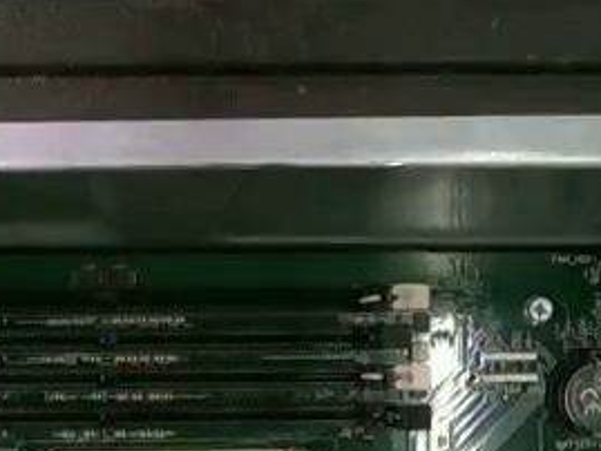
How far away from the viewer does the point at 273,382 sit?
0.769ft

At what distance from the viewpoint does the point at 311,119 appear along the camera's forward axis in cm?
9.4

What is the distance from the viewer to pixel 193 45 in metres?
0.09

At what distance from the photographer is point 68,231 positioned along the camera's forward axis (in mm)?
221

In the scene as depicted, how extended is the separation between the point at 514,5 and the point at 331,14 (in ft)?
0.06

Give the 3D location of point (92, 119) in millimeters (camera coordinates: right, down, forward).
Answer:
(-21, -11, 90)

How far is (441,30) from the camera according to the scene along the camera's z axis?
0.318ft

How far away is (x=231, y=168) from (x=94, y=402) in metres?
0.15

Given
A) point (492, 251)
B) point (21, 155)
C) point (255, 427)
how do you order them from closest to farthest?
point (21, 155) → point (255, 427) → point (492, 251)

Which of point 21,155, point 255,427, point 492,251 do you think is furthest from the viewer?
point 492,251

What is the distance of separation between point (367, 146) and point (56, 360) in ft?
0.51

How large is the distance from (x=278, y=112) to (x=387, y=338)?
0.15m

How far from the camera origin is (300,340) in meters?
0.24

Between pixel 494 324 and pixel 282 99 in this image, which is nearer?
pixel 282 99

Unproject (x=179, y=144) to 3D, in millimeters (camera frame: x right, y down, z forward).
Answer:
(-13, -8, 91)

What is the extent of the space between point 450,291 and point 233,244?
0.06 meters

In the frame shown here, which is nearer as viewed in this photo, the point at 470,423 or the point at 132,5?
the point at 132,5

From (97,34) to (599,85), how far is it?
5.3cm

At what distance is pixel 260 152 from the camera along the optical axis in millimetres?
93

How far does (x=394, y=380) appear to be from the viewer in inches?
9.10

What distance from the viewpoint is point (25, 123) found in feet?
0.29

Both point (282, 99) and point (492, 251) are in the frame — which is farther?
point (492, 251)

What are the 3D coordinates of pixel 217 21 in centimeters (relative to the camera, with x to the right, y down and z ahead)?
(-0.9, -2.1, 9.3)
